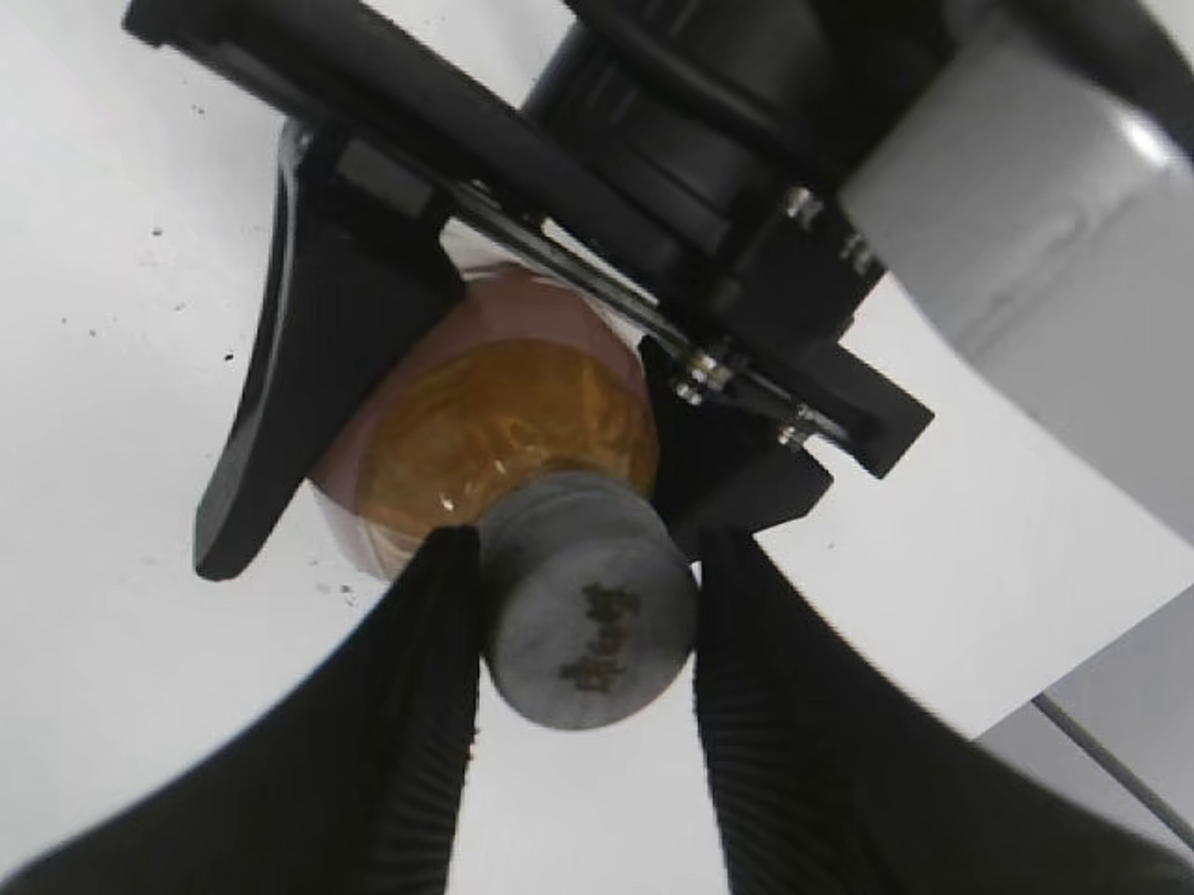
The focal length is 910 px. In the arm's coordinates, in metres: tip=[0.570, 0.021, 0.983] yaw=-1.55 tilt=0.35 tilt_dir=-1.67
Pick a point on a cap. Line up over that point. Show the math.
Cap: pixel (588, 625)
Spot straight below the gripper: (592, 605)
Gap right in the image ≈ -0.005 m
Gap up in the image ≈ 0.006 m (measured parallel to the ground, though from here the point appears below the landing spot)
Image right, in the arm's axes = (cos(yaw), sin(yaw)) = (cos(-1.55), sin(-1.55)) = (0.021, -1.000)
Image up, in the arm's axes = (-sin(yaw), cos(yaw)) = (1.000, 0.021)
Move = gap right * image right + gap up * image up = -0.005 * (0.021, -1.000) + 0.006 * (1.000, 0.021) = (0.006, 0.005) m
Target = tip + move = (0.570, 0.021) + (0.006, 0.005) = (0.576, 0.026) m
Length of the move = sqrt(0.006^2 + 0.005^2) = 0.008 m
Lined up before moving (within 0.02 m)? 0.008 < 0.02, so yes
